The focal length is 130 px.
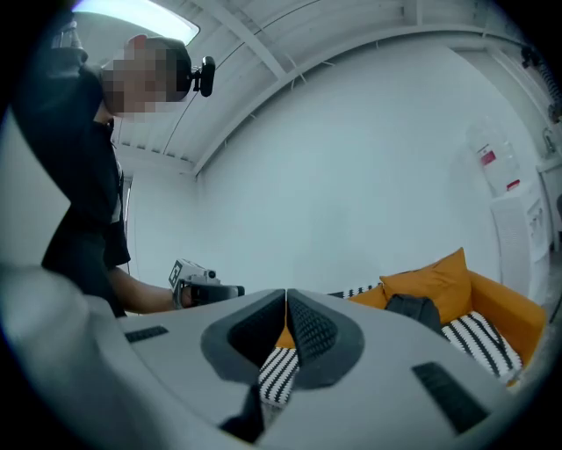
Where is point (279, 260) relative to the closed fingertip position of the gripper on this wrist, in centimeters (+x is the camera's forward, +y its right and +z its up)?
(105.1, -3.7, -27.5)

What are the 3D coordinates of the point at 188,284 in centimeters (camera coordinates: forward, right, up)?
(22.0, -19.5, -12.2)

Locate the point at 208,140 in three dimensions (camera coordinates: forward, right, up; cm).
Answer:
(163.4, -114.0, 125.4)

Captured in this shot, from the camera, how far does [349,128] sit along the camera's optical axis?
2.846 feet

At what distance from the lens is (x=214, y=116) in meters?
1.329

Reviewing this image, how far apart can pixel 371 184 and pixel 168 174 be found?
253.9 centimetres

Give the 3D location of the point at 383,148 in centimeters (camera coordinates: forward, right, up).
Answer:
(74.7, 70.8, 53.7)

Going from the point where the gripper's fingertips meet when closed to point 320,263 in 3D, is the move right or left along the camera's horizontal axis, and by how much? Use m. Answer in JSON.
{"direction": "right", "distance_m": 0.283}

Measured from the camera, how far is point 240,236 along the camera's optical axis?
1434 mm

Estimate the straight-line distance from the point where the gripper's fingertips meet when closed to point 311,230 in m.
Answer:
0.940

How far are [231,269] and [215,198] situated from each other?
3.275 feet

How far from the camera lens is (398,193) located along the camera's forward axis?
0.705 meters

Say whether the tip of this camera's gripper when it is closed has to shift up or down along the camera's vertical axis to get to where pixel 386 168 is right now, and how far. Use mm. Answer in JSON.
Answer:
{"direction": "up", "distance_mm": 436}

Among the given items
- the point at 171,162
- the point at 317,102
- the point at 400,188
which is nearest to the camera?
the point at 400,188

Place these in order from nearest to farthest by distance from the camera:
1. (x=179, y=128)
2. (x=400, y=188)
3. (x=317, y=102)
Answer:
(x=400, y=188), (x=317, y=102), (x=179, y=128)

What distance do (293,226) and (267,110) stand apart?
4.734 ft

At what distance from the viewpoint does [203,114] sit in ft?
4.075

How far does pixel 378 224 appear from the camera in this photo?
776 mm

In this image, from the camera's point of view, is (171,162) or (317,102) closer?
(317,102)

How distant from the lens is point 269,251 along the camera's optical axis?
4.004ft

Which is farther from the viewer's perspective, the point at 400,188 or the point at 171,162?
the point at 171,162

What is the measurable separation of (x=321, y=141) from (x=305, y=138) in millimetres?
171

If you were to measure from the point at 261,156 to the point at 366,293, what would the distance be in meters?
1.514

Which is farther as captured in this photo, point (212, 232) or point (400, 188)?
point (212, 232)

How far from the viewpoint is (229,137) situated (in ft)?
5.418

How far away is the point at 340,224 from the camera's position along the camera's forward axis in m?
0.908

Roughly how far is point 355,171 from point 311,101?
894 millimetres
